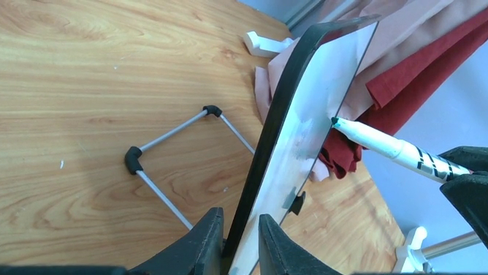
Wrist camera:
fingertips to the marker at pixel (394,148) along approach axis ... 1.2 centimetres
